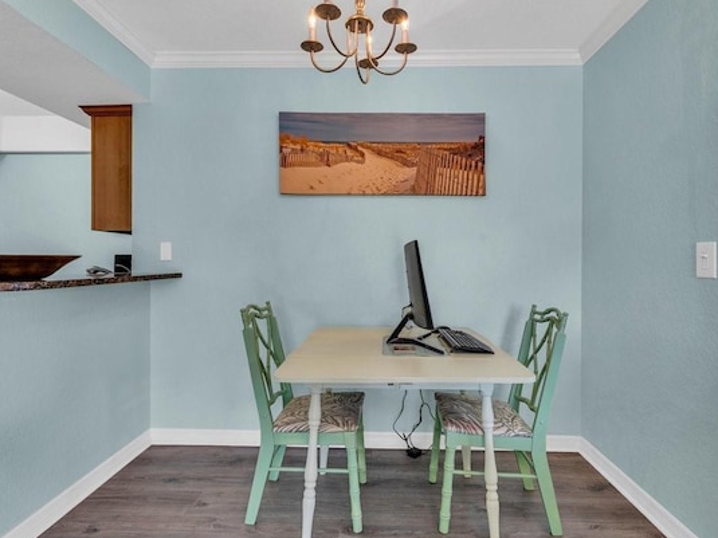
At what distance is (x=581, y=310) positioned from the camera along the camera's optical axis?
2400 millimetres

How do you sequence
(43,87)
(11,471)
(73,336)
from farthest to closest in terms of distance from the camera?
1. (43,87)
2. (73,336)
3. (11,471)

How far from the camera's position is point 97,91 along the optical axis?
2369mm

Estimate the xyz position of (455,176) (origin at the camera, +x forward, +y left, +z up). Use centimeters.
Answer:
(239, -55, 53)

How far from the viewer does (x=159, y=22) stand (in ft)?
7.02

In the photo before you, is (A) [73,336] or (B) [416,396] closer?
(A) [73,336]

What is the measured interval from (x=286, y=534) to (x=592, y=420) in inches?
66.2

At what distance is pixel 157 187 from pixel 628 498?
2.90 meters

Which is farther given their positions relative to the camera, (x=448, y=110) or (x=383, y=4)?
(x=448, y=110)

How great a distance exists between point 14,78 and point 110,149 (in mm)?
531

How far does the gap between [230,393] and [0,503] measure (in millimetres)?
1094

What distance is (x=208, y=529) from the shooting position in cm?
172

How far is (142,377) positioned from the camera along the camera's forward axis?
2.44m

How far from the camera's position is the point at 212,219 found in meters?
2.48

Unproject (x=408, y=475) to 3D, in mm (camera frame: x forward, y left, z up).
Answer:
(2116, -249, -1029)

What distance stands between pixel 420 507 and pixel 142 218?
214 cm

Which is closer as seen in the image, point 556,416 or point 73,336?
point 73,336

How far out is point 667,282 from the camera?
5.54ft

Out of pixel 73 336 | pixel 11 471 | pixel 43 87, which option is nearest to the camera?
pixel 11 471

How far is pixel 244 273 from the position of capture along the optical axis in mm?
2480

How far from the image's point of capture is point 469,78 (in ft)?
7.93

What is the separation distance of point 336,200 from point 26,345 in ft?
5.09

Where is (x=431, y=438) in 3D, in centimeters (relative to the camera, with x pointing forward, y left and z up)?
(242, -42, -96)
